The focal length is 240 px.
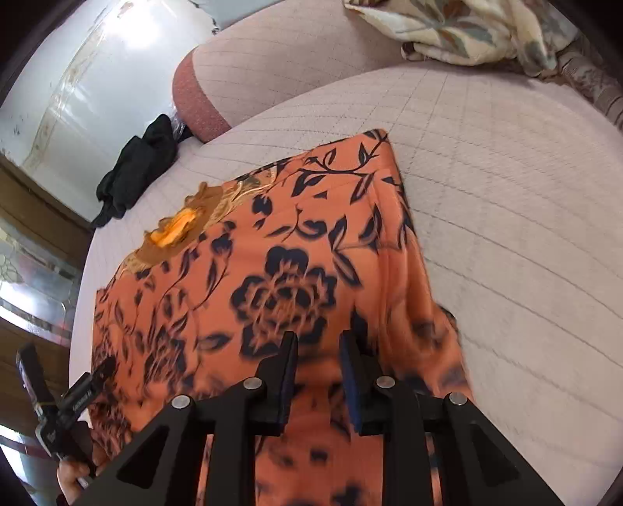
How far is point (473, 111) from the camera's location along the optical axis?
5.06 inches

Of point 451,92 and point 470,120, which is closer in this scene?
point 470,120

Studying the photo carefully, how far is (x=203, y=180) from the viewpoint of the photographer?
233 mm

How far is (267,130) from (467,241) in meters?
0.22

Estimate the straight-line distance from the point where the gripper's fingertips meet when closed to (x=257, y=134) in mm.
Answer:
224

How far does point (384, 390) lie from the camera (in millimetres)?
70

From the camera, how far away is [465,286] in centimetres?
9.5

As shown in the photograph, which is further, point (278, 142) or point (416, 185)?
point (278, 142)

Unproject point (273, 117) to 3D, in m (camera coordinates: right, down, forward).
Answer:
(-0.050, -0.182, 0.238)

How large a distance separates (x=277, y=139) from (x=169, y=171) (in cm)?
23.1

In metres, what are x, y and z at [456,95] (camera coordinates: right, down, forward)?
(0.127, -0.158, 0.142)

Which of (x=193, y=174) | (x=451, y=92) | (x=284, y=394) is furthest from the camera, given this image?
(x=193, y=174)

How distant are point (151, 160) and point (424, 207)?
420 mm

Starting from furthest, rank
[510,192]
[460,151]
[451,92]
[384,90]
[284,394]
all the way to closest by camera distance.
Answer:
1. [384,90]
2. [451,92]
3. [460,151]
4. [510,192]
5. [284,394]

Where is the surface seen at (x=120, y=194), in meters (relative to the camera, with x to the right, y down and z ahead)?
(-0.351, -0.139, 0.308)

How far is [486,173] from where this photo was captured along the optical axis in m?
0.11

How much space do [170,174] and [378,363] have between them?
1.250 ft

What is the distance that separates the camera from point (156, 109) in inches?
18.74

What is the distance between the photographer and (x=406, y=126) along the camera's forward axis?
0.15m

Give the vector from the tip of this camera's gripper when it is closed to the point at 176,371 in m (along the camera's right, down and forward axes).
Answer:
(-0.094, 0.031, 0.001)

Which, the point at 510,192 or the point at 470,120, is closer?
the point at 510,192

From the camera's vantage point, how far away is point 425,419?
0.06 meters

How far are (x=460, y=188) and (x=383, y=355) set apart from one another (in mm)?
99

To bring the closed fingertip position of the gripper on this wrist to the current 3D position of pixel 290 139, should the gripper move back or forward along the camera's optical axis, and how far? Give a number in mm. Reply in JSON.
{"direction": "forward", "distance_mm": 65}

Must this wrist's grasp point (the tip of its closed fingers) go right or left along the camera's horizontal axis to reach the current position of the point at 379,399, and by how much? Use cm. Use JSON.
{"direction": "right", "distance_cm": 2.0}

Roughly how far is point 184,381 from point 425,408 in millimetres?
138

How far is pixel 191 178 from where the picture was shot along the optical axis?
0.25 m
